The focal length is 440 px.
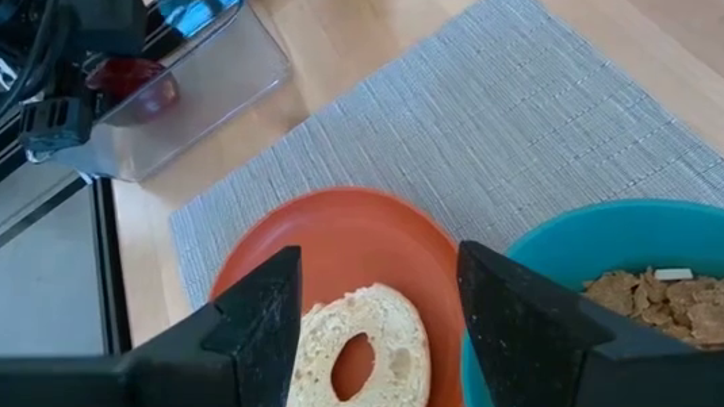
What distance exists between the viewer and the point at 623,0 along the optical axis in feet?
1.029

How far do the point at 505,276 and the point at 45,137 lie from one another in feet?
1.168

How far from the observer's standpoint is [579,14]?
323 millimetres

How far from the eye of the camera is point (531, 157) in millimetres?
301

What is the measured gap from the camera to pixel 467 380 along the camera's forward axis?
0.202 metres

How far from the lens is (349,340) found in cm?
28.7

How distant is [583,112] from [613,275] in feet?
0.371

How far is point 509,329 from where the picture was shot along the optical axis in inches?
3.27

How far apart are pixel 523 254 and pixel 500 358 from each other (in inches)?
5.44

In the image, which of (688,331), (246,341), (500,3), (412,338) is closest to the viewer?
(246,341)

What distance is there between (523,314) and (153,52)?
0.519m

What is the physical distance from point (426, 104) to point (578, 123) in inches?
4.20

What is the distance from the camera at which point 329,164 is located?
1.185 feet

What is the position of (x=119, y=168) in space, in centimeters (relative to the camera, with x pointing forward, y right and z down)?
(43.4, -24.9, -3.6)

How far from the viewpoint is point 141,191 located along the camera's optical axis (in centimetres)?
44.5

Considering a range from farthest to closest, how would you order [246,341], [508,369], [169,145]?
[169,145], [508,369], [246,341]

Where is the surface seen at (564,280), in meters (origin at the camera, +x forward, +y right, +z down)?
(0.244, 0.108, 0.041)

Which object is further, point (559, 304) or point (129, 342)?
point (129, 342)

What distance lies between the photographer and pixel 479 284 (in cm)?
9.4

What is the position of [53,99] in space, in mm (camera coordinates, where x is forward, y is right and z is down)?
(314, -234, -79)

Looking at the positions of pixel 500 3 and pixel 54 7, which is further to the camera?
pixel 500 3

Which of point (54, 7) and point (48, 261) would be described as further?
point (48, 261)

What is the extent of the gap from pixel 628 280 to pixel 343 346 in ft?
0.543
